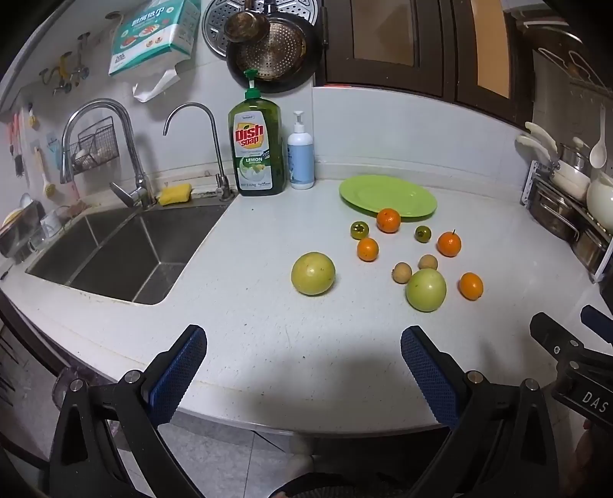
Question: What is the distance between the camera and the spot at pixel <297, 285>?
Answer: about 26.6 centimetres

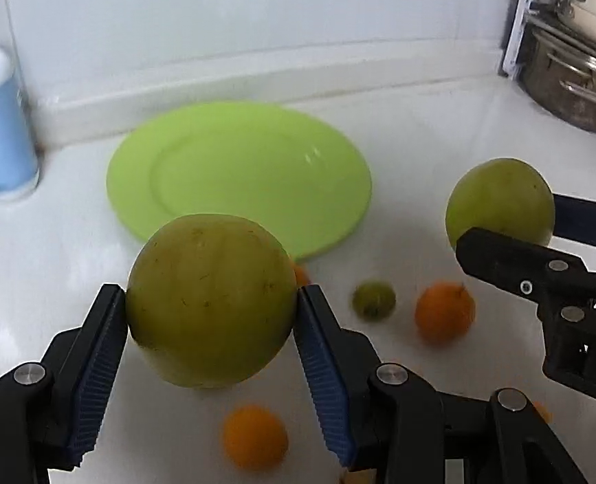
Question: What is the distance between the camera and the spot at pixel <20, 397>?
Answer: about 6.1 centimetres

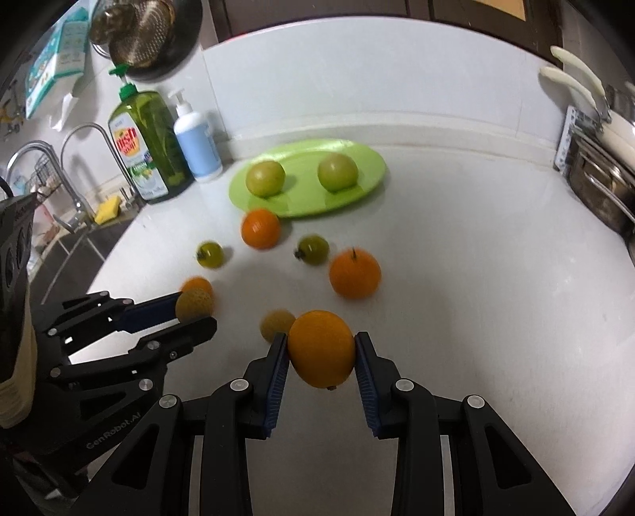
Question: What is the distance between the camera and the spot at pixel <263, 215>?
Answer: about 23.3 centimetres

